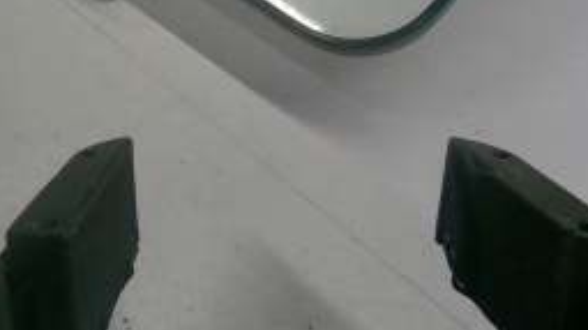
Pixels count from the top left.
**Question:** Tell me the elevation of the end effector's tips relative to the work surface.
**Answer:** ~1.5 inches

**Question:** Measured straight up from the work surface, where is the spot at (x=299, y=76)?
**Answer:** ~0.0 inches

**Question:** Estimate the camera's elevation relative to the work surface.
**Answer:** ~5.1 inches

